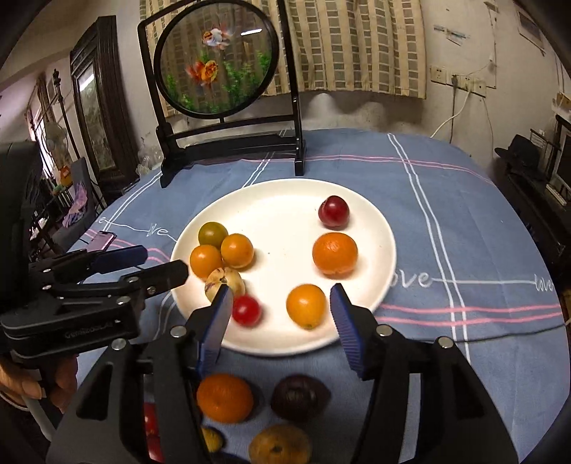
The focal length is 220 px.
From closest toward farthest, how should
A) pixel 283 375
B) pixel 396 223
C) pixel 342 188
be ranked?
1. pixel 283 375
2. pixel 396 223
3. pixel 342 188

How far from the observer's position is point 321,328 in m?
0.173

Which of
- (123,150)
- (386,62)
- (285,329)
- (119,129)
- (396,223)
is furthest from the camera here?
(123,150)

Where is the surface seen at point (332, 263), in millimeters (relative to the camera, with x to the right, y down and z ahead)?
(46, 28, 200)

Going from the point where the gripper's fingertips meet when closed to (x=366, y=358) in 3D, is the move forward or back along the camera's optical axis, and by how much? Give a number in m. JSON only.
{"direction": "back", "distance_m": 0.064}

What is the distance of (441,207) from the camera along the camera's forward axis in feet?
0.870

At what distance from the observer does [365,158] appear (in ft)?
1.332

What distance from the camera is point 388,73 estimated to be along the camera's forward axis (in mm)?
614

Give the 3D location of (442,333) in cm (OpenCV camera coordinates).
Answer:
(14.8, 9.3, 14.7)

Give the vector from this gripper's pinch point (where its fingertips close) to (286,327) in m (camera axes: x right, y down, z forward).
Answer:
(0.003, 0.049, 0.057)

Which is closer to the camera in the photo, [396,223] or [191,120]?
[396,223]

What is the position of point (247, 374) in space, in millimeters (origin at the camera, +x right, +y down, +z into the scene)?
(-31, 123, 161)

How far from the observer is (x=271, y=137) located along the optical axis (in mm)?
449

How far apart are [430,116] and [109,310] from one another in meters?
1.197

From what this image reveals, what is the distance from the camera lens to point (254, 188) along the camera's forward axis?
0.327 metres

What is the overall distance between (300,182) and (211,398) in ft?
0.955

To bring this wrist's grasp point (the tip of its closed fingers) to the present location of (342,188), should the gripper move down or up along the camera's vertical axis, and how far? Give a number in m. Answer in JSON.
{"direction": "up", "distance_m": 0.098}

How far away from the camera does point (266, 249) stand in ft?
0.873

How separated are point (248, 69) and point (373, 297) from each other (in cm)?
45.0

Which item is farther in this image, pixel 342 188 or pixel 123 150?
pixel 123 150

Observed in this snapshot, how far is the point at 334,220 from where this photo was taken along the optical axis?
25.8 cm

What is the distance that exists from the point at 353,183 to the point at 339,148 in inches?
6.37

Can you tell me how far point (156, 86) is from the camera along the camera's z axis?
38.4 cm

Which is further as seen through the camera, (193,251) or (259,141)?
(259,141)

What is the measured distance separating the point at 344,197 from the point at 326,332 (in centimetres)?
18.6

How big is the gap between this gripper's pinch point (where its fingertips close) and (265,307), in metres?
0.089

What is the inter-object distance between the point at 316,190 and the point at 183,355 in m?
0.280
